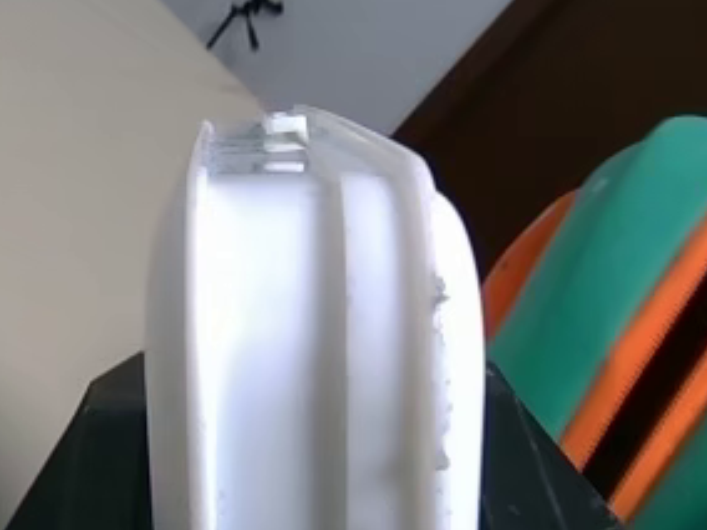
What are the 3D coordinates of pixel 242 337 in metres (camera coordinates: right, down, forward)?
(-0.009, 0.006, 0.081)

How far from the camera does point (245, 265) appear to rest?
3.22 inches

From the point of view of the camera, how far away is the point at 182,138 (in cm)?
67.6

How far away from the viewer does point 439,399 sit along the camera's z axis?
0.080m

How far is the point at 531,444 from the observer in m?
0.099

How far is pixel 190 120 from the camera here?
27.98 inches

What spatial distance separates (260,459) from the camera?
0.080 m

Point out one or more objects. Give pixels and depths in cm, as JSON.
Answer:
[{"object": "case", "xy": [307, 459], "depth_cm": 8.0}]

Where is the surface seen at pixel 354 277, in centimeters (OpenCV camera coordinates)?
(0.0, 0.1, 8.2)

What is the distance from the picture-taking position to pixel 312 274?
0.082 meters

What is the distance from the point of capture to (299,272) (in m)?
0.082

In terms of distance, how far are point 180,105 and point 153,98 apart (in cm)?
3.5
